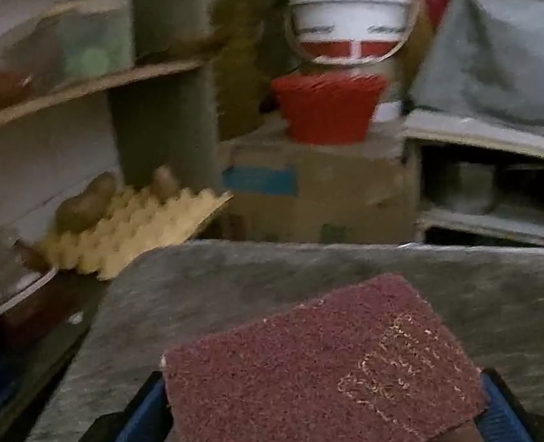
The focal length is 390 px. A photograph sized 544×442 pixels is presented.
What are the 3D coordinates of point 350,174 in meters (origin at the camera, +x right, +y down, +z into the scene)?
(0.133, -0.081, 0.664)

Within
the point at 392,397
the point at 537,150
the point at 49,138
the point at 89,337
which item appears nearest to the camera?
the point at 392,397

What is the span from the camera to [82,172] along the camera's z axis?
76.1 centimetres

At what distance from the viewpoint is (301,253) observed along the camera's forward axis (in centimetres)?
39.1

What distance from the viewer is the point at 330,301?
120mm

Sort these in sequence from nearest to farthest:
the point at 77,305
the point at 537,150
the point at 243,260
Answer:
1. the point at 243,260
2. the point at 77,305
3. the point at 537,150

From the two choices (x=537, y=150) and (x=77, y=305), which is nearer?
(x=77, y=305)

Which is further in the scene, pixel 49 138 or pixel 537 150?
pixel 49 138

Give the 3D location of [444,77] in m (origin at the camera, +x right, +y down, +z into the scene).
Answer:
(0.391, -0.350, 0.819)

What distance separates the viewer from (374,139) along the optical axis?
2.467 feet

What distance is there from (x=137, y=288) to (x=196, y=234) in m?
0.274

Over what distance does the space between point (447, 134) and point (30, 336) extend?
77.2 centimetres

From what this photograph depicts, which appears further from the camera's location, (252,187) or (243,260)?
(252,187)

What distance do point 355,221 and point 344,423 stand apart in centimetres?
60.7

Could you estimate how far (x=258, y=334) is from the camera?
0.369 ft

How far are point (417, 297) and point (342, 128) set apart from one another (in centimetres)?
65.3

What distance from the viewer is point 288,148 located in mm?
715

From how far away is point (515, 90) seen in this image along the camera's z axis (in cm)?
68.0

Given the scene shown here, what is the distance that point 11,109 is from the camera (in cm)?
34.8

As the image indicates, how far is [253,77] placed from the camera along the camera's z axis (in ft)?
2.912

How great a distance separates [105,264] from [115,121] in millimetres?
378

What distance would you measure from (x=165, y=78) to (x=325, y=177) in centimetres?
36.5

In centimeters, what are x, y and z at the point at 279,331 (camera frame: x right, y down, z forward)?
(0.2, 3.2, 11.3)
